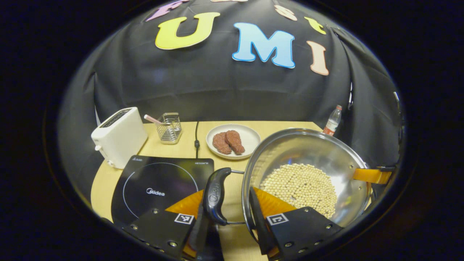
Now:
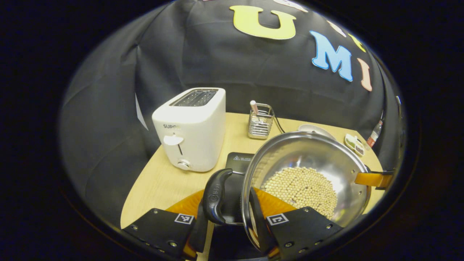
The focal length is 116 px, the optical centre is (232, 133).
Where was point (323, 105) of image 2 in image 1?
[256, 100]
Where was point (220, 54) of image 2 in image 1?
[145, 74]
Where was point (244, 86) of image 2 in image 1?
[168, 97]
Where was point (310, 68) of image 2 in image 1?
[231, 64]
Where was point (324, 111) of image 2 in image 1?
[260, 106]
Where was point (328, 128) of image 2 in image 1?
[263, 124]
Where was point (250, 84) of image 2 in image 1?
[171, 95]
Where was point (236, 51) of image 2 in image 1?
[156, 68]
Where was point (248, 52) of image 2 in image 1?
[165, 66]
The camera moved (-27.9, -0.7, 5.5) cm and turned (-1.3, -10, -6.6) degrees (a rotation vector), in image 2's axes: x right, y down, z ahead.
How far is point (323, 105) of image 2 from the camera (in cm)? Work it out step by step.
Match in image 1: (256, 100)
Lens distortion: too large to triangulate
Estimated depth ≈ 51.2 cm
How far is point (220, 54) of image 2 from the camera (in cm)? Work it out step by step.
Match in image 1: (145, 74)
Lens distortion: too large to triangulate
Estimated depth ≈ 39.8 cm
